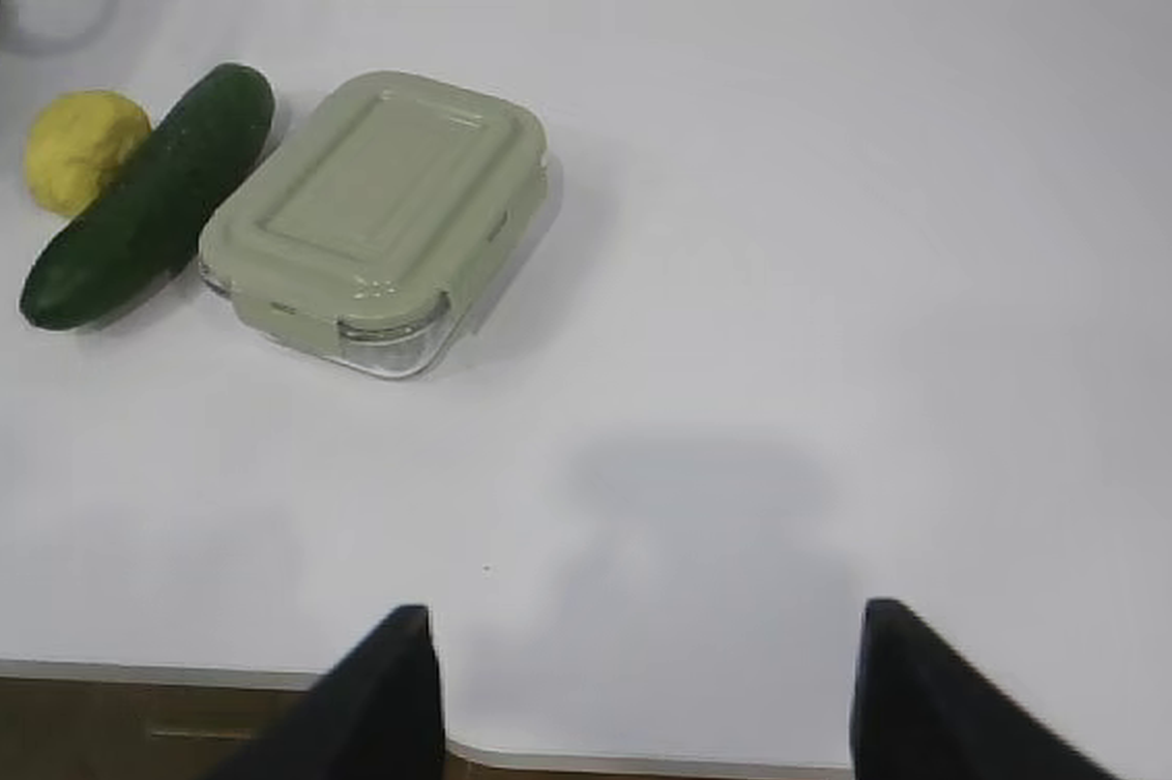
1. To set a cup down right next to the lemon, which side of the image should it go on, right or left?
left
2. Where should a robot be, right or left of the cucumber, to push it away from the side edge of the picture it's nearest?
left
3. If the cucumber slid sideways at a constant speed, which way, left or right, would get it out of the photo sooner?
left
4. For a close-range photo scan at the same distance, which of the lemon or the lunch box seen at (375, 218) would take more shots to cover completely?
the lunch box
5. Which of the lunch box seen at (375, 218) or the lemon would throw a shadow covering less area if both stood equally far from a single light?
the lemon
